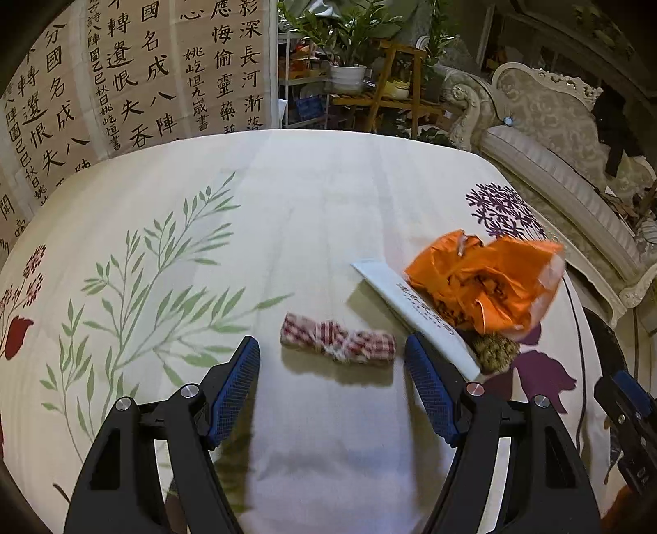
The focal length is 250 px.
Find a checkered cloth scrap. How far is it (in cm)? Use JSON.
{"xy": [327, 338], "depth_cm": 11.3}
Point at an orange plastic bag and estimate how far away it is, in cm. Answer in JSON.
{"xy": [500, 286], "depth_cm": 10.3}
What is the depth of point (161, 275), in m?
0.141
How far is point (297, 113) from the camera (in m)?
1.073
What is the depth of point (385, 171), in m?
0.226
